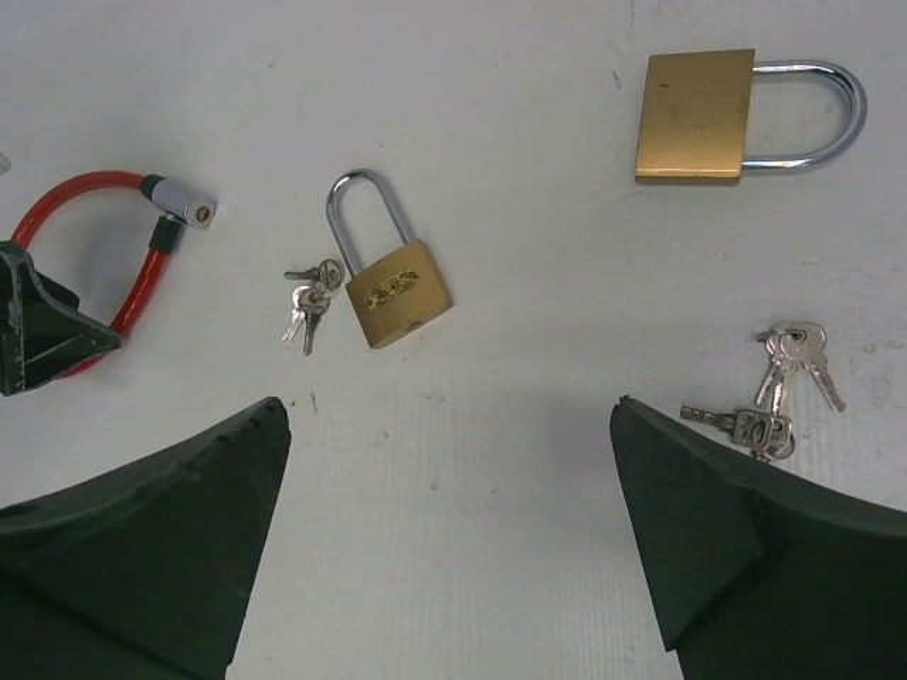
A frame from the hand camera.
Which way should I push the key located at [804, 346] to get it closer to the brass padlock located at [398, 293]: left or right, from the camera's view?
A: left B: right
A

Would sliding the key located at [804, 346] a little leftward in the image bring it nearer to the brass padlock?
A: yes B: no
A

